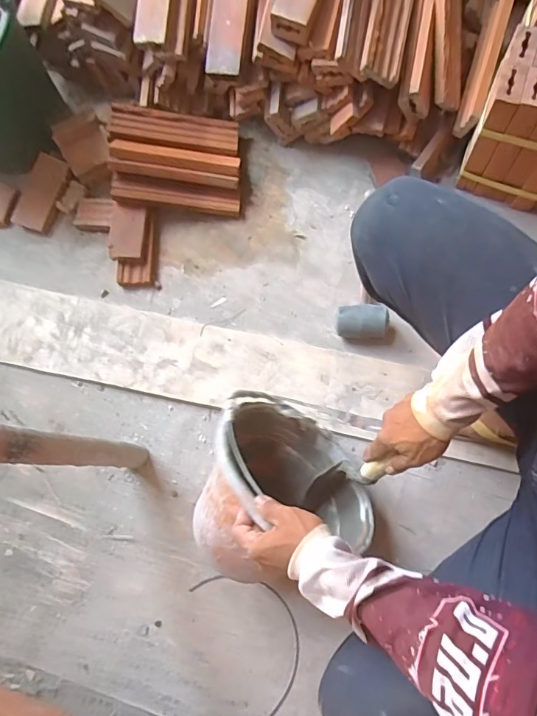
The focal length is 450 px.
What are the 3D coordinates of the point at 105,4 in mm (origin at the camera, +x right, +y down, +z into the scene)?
(-261, -581, 878)

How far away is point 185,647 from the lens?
2.329 feet

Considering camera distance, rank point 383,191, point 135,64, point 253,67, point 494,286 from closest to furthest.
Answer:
1. point 494,286
2. point 383,191
3. point 253,67
4. point 135,64

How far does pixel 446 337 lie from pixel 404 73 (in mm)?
522

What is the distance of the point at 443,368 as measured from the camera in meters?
0.516

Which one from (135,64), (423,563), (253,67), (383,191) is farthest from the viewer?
(135,64)

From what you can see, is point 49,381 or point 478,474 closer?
point 478,474

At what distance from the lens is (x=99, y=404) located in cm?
86.5

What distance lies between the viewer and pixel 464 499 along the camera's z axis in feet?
2.351

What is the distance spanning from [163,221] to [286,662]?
0.822 metres

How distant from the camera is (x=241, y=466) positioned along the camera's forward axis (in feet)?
1.785

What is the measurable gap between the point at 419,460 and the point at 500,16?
82.0cm

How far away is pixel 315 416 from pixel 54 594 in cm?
52.7

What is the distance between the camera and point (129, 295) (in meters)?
0.919

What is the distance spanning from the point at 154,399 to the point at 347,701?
1.906 ft

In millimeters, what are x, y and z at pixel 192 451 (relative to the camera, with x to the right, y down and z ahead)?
(-128, 171, 808)

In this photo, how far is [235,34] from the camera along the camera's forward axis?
0.853m

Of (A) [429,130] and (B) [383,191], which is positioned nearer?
(B) [383,191]

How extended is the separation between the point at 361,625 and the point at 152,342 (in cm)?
62.7

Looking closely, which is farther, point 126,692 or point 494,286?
point 126,692

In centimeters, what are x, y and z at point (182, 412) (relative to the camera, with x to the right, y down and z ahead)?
(-14.8, 10.5, 83.4)

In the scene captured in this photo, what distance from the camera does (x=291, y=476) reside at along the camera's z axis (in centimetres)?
72.0

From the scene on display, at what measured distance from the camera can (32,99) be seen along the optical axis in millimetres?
958
